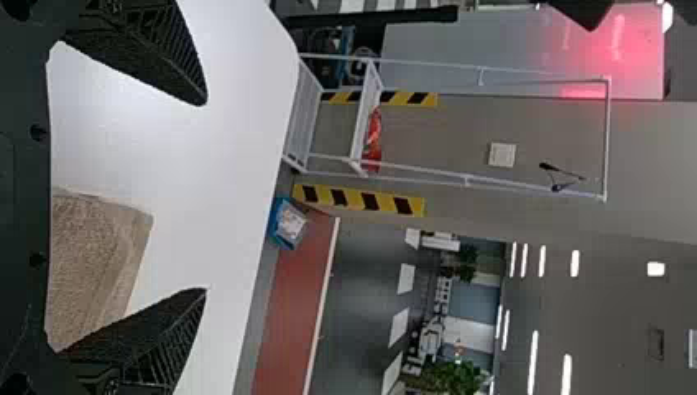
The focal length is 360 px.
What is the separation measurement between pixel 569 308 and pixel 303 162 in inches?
210.25

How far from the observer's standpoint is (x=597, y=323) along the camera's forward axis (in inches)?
169.36

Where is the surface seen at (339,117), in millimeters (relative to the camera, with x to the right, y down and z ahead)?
(-56, -476, 2167)

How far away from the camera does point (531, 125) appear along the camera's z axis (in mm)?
1830

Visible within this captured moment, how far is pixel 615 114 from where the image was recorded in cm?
171.6

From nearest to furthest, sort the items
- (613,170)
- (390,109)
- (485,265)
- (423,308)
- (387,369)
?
1. (613,170)
2. (390,109)
3. (387,369)
4. (423,308)
5. (485,265)

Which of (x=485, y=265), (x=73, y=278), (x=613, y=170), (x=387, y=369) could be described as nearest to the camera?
(x=73, y=278)

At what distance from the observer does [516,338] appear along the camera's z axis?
358.17 inches

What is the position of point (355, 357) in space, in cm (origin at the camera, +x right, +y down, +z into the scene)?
(8.4, 189.4, 415.2)

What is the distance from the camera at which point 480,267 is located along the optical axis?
13.97 meters

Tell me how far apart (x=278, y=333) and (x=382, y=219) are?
39.04 inches

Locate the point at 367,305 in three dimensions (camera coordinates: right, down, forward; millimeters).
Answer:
(229, 1341, 4369)

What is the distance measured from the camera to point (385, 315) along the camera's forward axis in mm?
5521

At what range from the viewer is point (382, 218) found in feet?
7.62

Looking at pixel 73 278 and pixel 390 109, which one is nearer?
pixel 73 278

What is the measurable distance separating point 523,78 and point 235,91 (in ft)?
6.17

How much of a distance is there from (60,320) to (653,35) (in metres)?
2.49

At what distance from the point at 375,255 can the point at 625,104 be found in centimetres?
319.7

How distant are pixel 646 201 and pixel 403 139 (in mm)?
1175

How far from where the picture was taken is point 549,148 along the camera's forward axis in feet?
5.83

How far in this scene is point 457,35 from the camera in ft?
6.89

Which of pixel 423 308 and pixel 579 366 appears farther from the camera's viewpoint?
pixel 423 308
